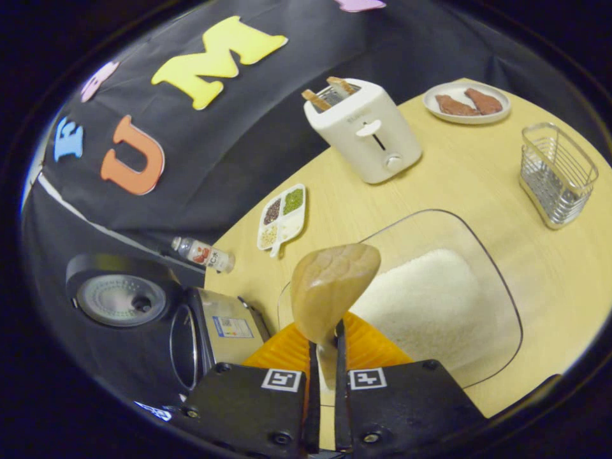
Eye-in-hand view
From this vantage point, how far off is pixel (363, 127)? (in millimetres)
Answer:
235
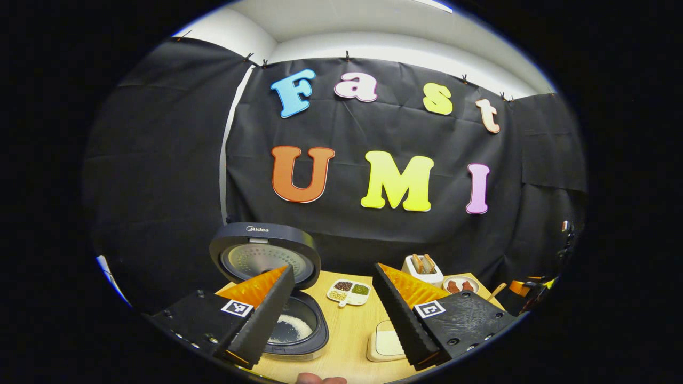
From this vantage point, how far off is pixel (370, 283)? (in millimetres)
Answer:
614
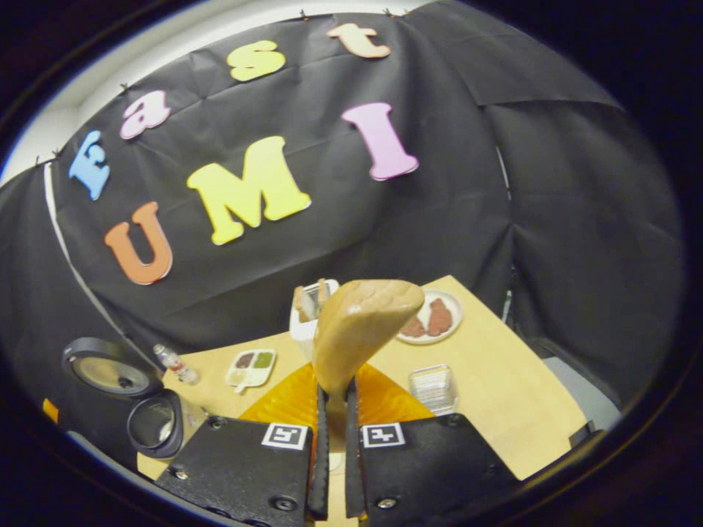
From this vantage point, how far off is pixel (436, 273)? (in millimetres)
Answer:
888
